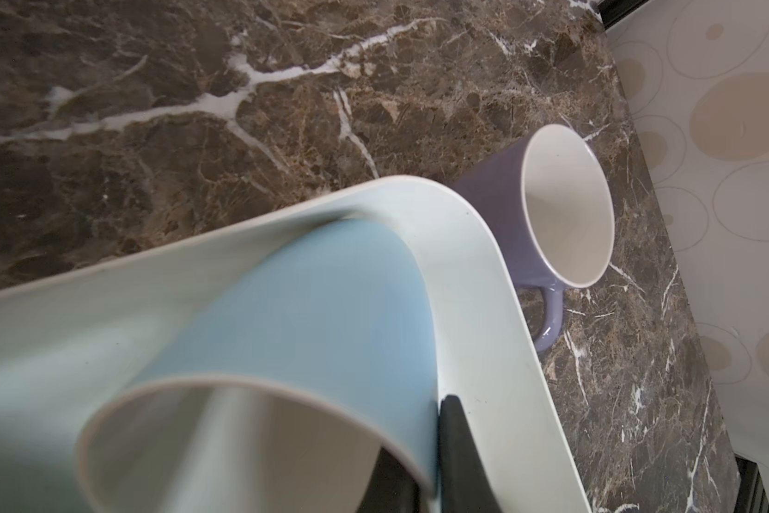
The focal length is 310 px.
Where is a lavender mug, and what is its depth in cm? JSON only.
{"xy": [562, 208], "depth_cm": 21.5}
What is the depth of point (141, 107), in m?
0.145
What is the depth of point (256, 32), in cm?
17.9
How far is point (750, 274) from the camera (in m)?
0.453
